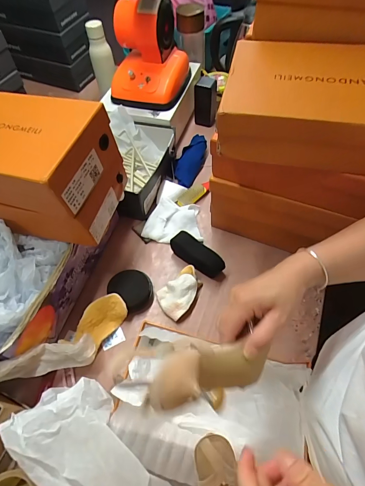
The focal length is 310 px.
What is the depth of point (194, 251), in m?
0.657
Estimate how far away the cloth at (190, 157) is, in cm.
84.7
